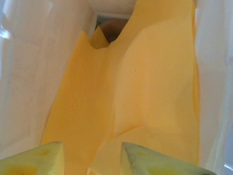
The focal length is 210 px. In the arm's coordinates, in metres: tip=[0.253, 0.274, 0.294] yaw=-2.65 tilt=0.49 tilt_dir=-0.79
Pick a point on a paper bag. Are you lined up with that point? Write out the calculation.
Paper bag: pixel (43, 30)
Going straight down, the gripper lands at: (115, 96)
Gap right in the image ≈ -0.049 m
Gap up in the image ≈ 0.070 m
Image right, in the arm's axes = (cos(yaw), sin(yaw)) = (cos(-2.65), sin(-2.65)) = (-0.882, -0.472)
Image up, in the arm's axes = (-sin(yaw), cos(yaw)) = (0.472, -0.882)
Move = gap right × image right + gap up × image up = -0.049 × (-0.882, -0.472) + 0.070 × (0.472, -0.882) = (0.076, -0.039) m
New position = tip + move = (0.253, 0.274) + (0.076, -0.039) = (0.329, 0.235) m
Length of the move = √(0.076² + (-0.039)²) = 0.085 m
Lined up (within 0.02 m)? 0.085 ≥ 0.02, so no
